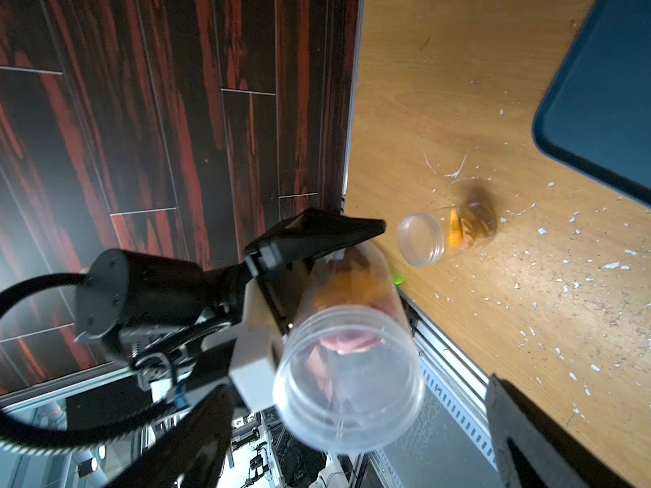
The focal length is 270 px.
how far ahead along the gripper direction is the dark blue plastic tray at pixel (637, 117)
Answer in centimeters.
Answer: 20.8cm.
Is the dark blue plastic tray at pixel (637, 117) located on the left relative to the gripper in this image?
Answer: No.
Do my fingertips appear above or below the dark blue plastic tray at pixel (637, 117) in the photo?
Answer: Below.
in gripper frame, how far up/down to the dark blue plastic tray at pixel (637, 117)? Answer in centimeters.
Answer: Up by 7.2cm.
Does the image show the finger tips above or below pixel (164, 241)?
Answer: Below.
